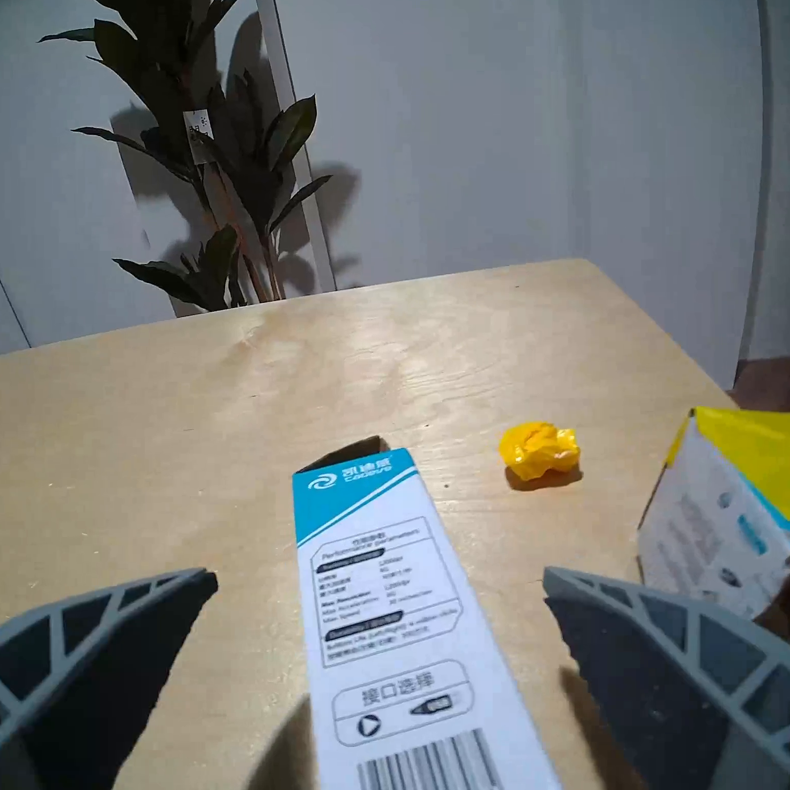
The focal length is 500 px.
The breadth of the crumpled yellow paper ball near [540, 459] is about 3.3 centimeters.
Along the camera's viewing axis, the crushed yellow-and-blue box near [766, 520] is 10.5 centimeters out.
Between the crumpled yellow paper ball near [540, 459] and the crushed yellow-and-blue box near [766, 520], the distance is 10.7 centimeters.
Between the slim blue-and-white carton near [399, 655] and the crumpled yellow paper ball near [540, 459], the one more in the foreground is the slim blue-and-white carton.
